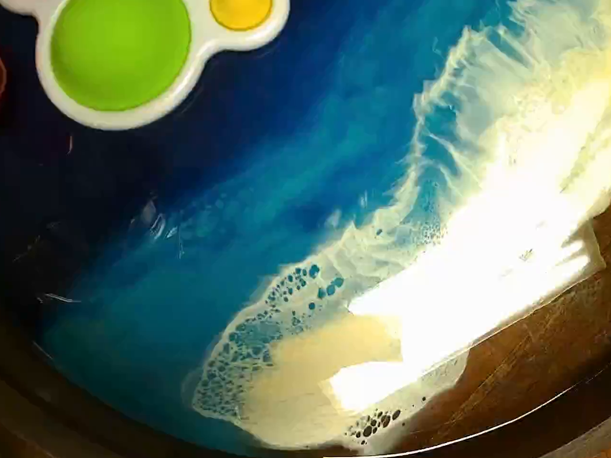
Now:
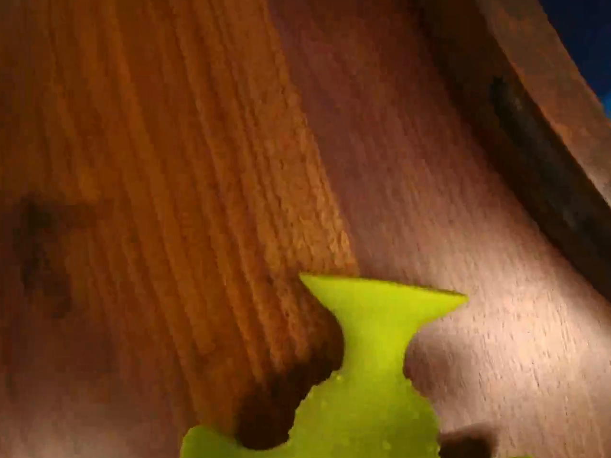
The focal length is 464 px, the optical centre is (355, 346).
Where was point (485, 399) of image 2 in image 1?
out of view
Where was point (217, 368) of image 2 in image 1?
out of view
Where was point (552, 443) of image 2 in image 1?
out of view
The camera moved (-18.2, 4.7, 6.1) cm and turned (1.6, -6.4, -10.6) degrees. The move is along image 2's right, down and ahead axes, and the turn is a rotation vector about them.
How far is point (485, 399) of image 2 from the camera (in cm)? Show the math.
Match in image 1: out of view, so can't triangulate
Depth ≈ 17.1 cm
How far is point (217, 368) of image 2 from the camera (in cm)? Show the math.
Match in image 1: out of view, so can't triangulate
Depth ≈ 17.2 cm
